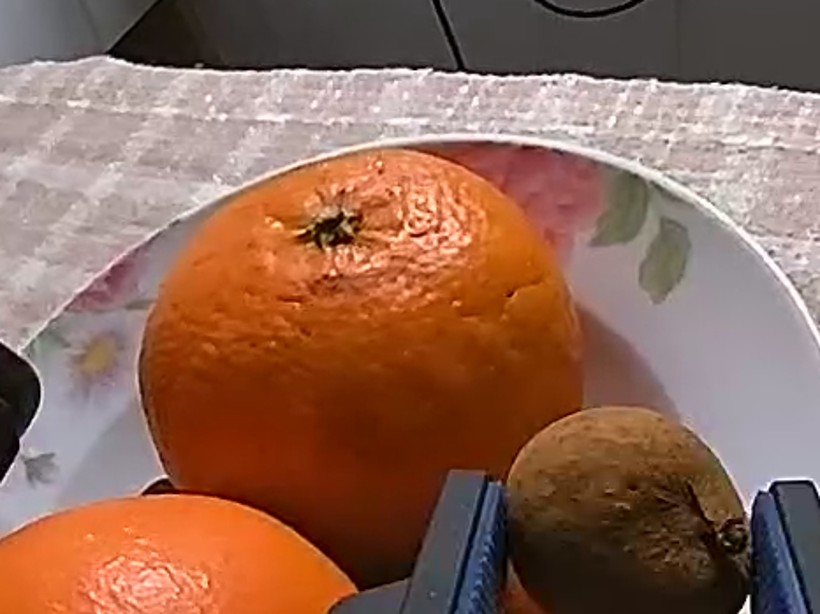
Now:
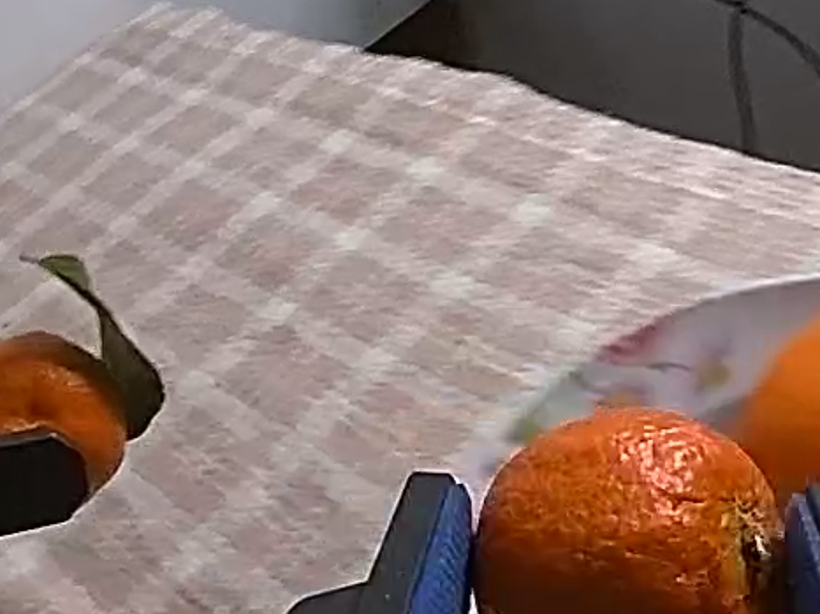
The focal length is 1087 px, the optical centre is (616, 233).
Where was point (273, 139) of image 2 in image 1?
out of view
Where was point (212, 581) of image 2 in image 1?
out of view
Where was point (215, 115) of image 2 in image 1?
out of view
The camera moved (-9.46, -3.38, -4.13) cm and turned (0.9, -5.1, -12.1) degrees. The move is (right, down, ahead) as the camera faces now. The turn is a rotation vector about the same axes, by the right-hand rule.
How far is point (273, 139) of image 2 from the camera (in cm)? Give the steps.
Match in image 1: out of view, so can't triangulate
Estimated depth ≈ 42.1 cm
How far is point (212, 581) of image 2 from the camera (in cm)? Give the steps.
Match in image 1: out of view, so can't triangulate
Estimated depth ≈ 26.7 cm
